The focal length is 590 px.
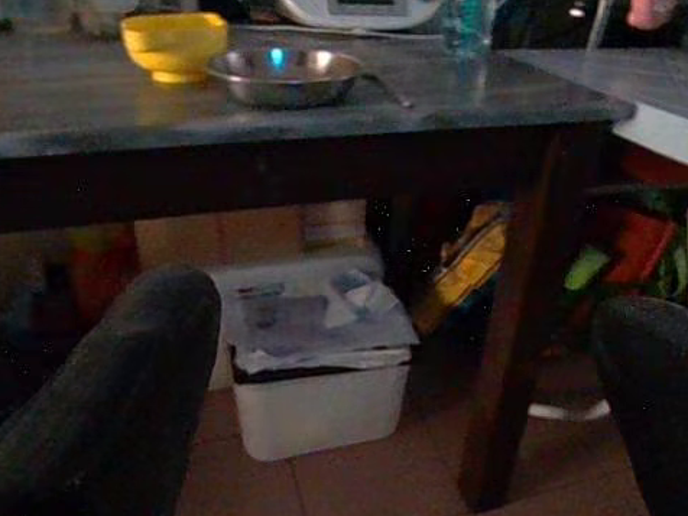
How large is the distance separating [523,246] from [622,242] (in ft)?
1.735

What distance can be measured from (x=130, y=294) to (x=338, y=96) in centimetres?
47.9

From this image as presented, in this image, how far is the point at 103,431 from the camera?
2.45 inches

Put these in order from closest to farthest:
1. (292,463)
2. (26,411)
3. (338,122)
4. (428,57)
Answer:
(26,411), (338,122), (428,57), (292,463)

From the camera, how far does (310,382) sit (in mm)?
958

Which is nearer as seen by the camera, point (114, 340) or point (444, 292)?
point (114, 340)

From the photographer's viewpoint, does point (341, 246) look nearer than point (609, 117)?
No

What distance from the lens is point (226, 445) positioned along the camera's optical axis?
109.0 centimetres

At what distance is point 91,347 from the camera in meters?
0.073

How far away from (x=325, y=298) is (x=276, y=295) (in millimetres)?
90

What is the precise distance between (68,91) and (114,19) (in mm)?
264

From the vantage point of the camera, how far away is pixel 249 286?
1066mm

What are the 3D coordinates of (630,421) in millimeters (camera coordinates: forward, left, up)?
(86, -44, -25)

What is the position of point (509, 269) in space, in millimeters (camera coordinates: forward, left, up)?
(751, -215, -15)

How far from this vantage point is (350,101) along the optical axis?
56.1 cm

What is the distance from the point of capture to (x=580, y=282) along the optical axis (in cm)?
110.7

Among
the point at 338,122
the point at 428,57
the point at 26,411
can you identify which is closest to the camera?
the point at 26,411

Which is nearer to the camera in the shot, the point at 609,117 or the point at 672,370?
the point at 672,370

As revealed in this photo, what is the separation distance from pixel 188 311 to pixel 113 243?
102.7 centimetres

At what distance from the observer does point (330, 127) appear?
20.43 inches

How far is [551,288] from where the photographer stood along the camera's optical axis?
2.413 feet

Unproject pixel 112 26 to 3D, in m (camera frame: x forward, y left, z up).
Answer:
(0.785, 0.304, 0.304)

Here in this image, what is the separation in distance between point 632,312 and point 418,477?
1.019 metres
